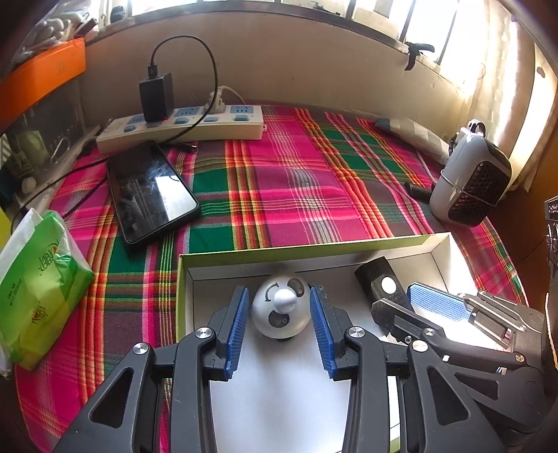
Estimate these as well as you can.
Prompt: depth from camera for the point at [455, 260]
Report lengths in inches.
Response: approx. 6.2 in

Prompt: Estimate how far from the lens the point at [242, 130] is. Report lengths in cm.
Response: approx. 25.1 cm

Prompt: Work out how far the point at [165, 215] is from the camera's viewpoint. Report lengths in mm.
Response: approx. 165 mm

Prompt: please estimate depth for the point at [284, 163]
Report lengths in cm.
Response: approx. 24.3 cm

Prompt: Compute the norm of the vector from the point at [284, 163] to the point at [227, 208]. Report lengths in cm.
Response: approx. 9.7 cm

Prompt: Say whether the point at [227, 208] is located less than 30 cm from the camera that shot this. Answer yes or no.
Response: yes

